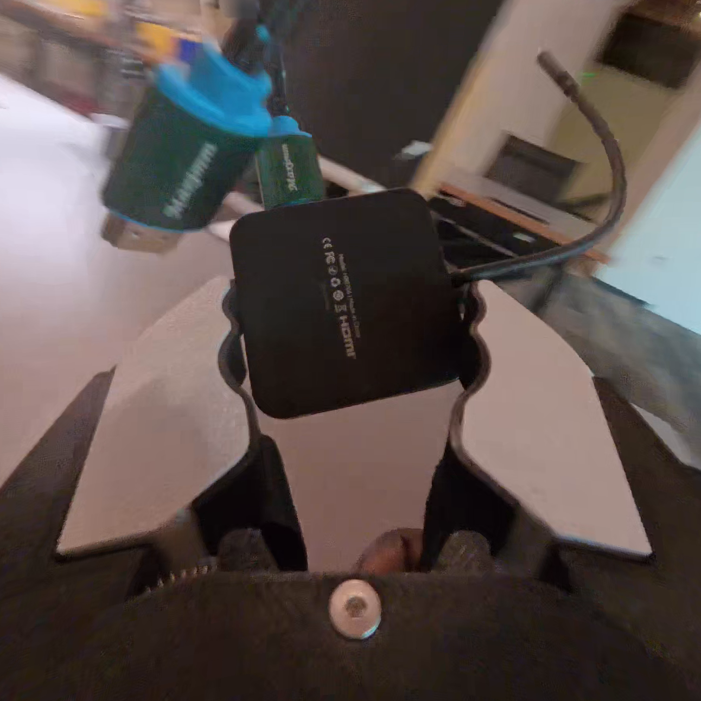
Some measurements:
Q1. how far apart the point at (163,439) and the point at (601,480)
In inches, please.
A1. 2.8 in

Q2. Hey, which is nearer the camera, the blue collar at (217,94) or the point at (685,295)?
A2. the blue collar at (217,94)

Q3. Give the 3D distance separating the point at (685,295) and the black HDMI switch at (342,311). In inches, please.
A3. 201.7 in

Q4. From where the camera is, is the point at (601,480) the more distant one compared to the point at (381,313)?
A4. nope

